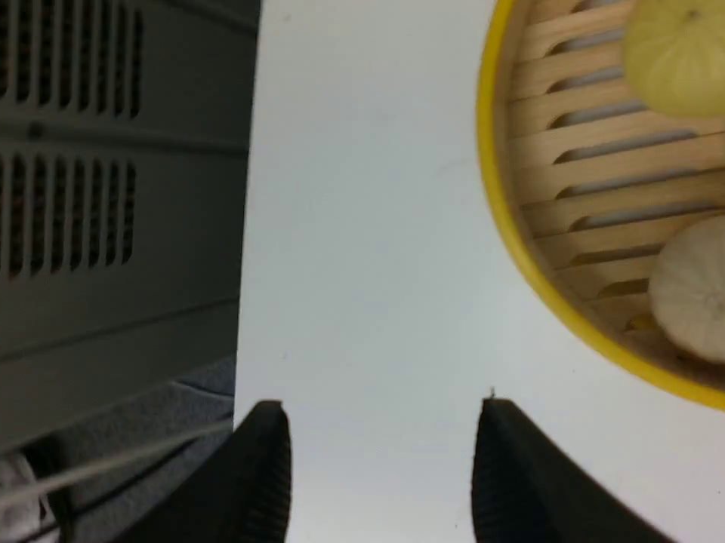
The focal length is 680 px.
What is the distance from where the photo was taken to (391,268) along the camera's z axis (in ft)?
1.127

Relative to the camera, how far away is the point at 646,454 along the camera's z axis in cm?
30.2

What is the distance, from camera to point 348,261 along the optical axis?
353mm

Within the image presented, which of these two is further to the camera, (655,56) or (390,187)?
(390,187)

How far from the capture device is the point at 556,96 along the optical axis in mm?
282

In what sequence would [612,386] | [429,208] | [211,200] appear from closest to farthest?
1. [612,386]
2. [429,208]
3. [211,200]

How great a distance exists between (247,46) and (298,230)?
14.97 inches

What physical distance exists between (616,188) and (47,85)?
0.405m

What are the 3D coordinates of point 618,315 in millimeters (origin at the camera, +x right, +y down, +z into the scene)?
(104, 18, 276)

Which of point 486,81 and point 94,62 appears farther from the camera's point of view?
point 94,62

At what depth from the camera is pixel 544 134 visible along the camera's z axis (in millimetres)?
285

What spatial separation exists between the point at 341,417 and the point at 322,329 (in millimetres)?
49

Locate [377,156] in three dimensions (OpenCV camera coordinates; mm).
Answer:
(8, -58, 341)

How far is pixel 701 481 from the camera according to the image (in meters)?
0.294

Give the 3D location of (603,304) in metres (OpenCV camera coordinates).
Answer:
(0.098, 0.013, 0.278)

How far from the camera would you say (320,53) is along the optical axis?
1.150 feet

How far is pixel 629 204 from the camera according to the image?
27.4cm

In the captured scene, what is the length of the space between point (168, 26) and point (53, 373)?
30.3 cm

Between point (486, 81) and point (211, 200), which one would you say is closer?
point (486, 81)

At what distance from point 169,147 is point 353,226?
0.323 m

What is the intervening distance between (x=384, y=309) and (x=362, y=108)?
0.102m

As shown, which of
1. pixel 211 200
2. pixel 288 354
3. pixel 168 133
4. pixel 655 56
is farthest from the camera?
pixel 211 200

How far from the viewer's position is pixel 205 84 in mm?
637
